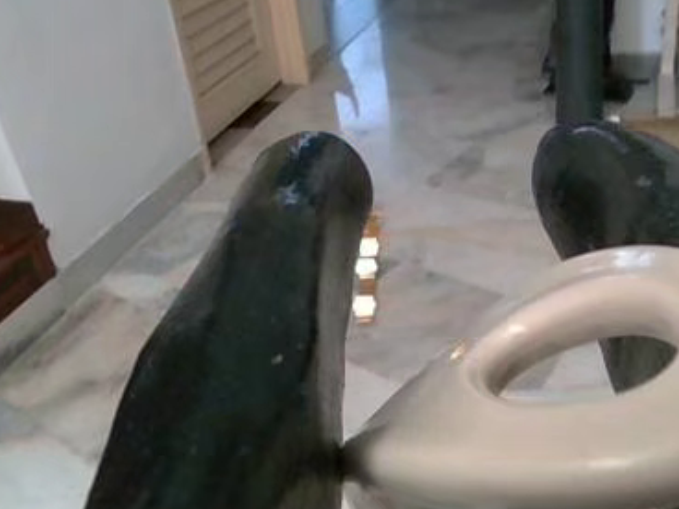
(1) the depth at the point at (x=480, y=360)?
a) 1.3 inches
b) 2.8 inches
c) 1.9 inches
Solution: b
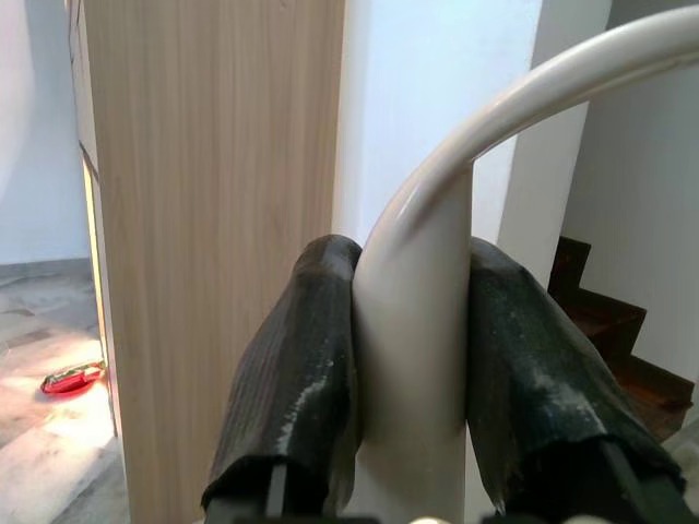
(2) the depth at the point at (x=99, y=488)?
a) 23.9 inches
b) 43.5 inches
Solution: b
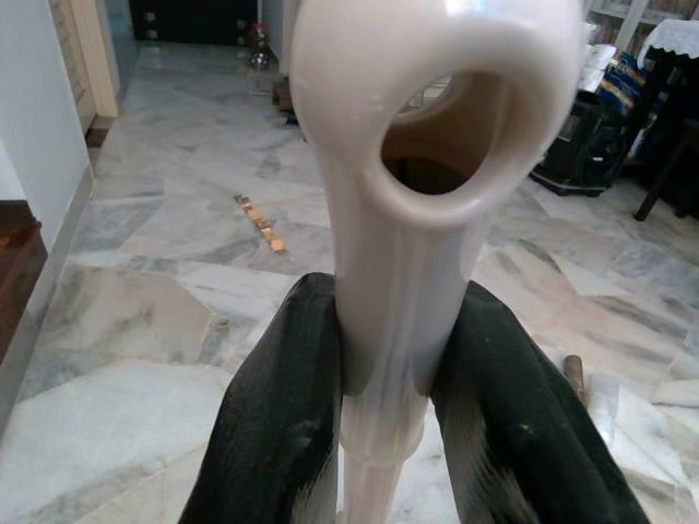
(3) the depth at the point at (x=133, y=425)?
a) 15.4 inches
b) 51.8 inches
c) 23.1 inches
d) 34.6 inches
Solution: d
